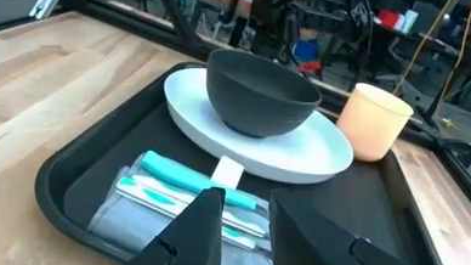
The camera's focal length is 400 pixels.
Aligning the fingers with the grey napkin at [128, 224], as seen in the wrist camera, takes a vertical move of 10 centimetres down.
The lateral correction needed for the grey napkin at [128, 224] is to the left.
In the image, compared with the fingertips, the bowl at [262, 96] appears higher.
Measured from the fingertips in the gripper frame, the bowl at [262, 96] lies 4 centimetres right, 5 centimetres down and 32 centimetres forward.
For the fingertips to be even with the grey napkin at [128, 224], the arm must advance 15 centimetres.
